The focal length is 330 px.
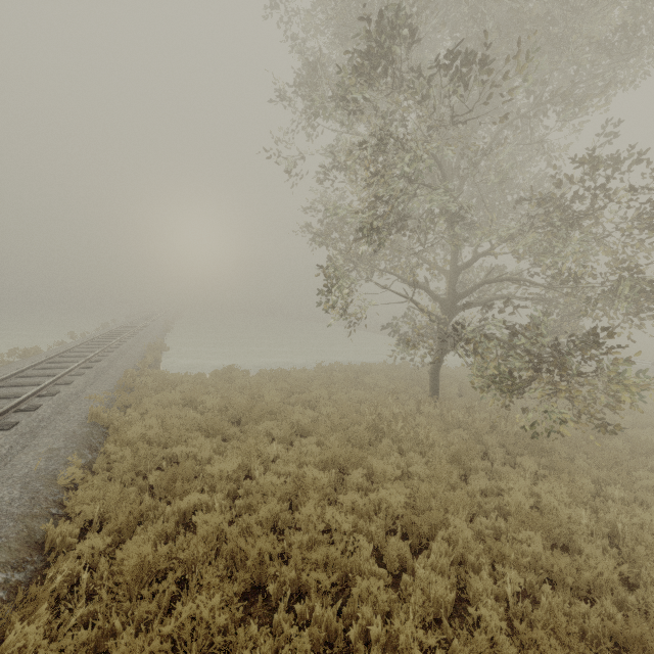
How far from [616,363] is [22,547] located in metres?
11.1

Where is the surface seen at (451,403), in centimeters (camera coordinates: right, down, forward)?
(452, 277, 1190)

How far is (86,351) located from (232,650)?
60.7 feet

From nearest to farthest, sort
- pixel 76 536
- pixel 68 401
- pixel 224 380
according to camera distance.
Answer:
pixel 76 536 → pixel 68 401 → pixel 224 380

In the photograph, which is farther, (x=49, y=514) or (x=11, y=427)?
(x=11, y=427)

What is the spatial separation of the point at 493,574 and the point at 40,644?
18.7ft

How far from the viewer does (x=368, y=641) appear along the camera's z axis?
3951 millimetres

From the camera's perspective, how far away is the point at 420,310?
11805 millimetres

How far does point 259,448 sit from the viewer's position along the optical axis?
792 cm

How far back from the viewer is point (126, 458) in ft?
24.1

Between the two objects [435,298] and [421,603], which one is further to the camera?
[435,298]

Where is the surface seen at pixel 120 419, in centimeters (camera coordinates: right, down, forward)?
(-584, 261, 923)

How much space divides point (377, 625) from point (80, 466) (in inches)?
256

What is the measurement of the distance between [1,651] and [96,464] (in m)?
4.18

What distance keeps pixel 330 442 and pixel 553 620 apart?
547 cm

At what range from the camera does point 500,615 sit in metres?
3.83

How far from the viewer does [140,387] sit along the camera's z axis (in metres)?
11.8

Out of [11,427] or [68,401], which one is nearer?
[11,427]

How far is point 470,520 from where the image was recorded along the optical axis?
6301 mm

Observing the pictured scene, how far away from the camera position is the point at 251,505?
6184 millimetres

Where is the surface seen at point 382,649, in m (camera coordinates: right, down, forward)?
(0.64, 3.68, 3.73)

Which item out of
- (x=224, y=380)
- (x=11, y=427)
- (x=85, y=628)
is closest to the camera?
(x=85, y=628)

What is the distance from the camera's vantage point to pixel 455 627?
4.17 metres
